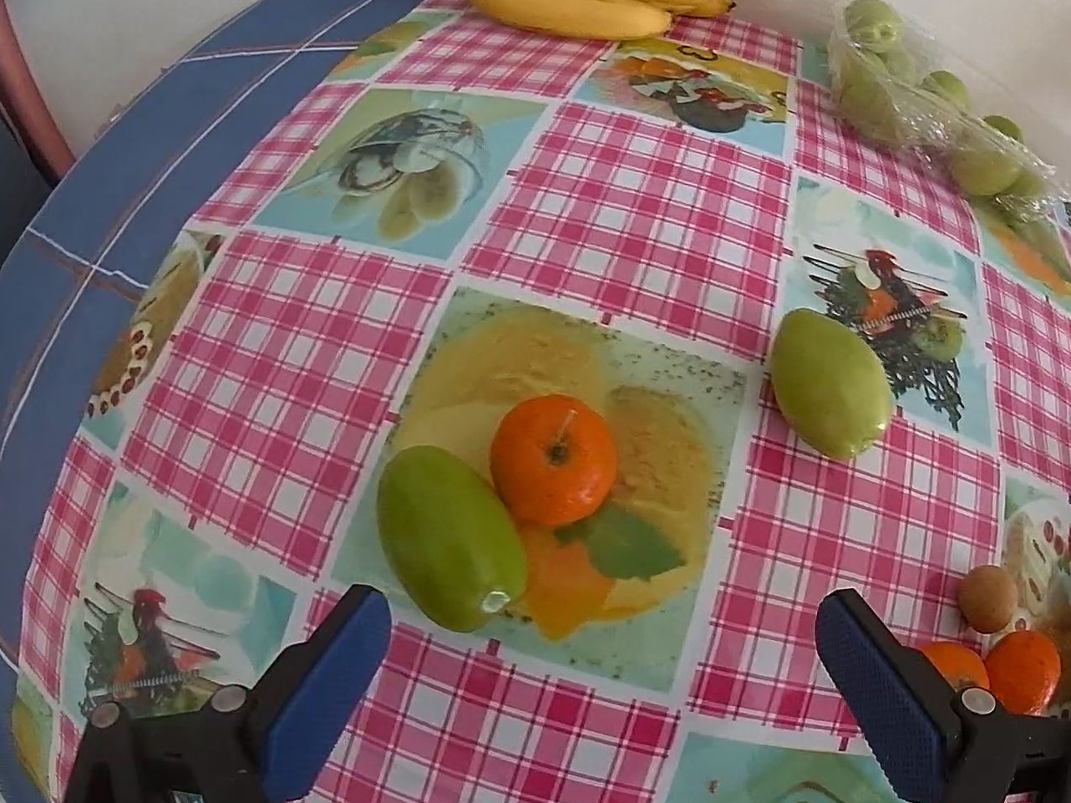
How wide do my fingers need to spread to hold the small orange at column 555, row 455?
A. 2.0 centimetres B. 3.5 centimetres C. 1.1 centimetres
B. 3.5 centimetres
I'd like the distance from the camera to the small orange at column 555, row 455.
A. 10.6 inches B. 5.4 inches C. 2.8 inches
B. 5.4 inches
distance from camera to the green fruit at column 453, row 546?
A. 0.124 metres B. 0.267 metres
A. 0.124 metres
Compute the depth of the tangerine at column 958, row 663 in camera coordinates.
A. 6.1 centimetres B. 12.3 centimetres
B. 12.3 centimetres
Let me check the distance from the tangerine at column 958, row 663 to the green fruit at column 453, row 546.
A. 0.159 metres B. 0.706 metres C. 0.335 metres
A. 0.159 metres
